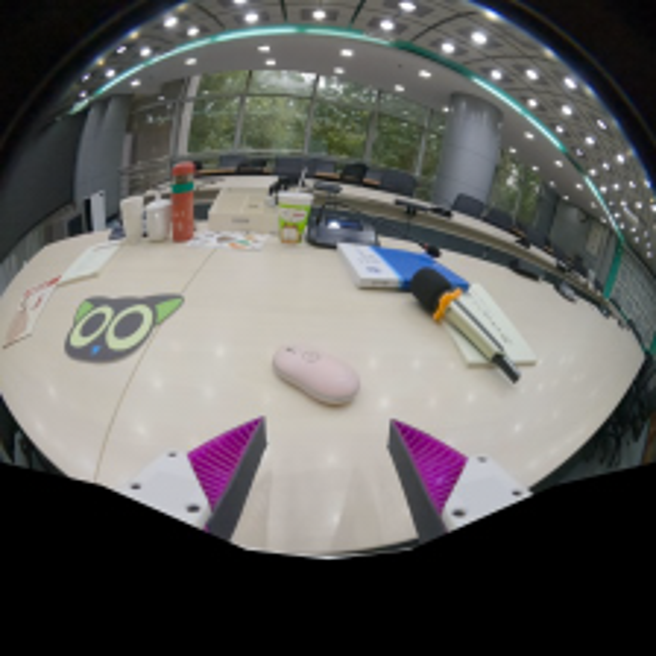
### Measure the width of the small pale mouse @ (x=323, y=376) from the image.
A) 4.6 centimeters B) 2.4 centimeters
A

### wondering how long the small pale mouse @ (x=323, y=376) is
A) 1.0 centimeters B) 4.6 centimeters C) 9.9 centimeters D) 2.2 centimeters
C

